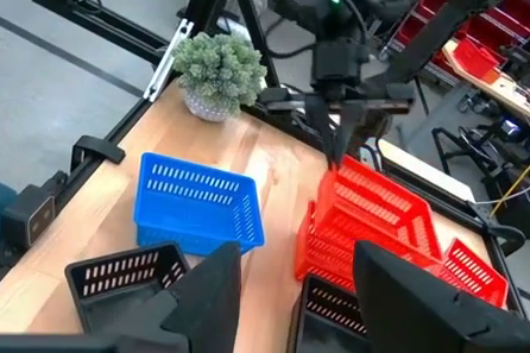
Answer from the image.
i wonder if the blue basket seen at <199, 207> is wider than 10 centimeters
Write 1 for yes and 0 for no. 1
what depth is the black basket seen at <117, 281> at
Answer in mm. 388
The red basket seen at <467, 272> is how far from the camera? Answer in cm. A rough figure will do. 66
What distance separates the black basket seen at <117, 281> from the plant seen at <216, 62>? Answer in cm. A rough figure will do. 35
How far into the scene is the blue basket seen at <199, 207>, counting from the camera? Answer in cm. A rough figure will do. 53
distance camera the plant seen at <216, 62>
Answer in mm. 576
